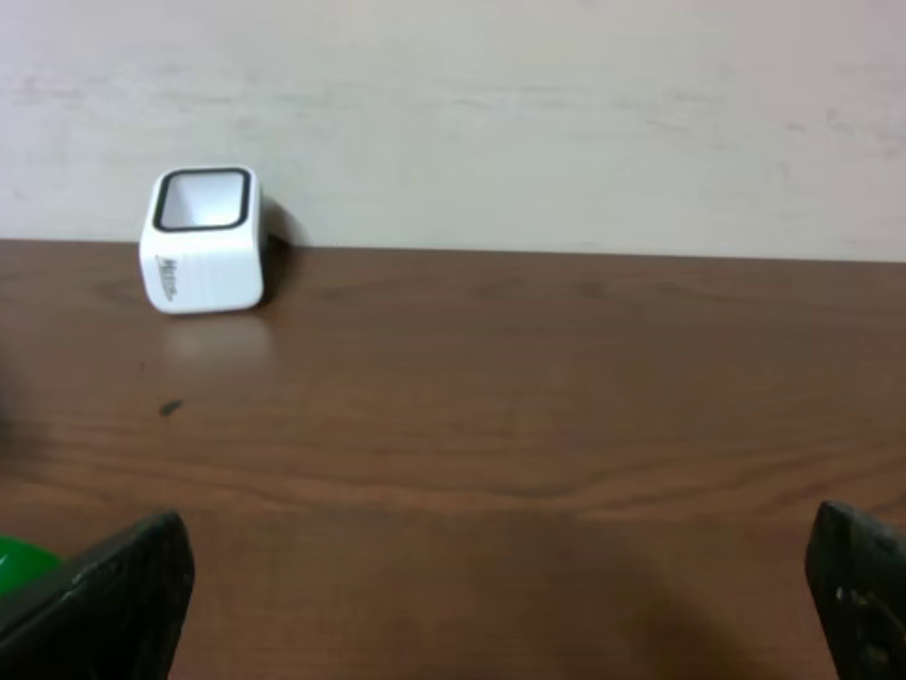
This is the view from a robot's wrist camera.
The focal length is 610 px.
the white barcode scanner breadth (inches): 3.5
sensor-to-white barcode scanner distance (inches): 18.8
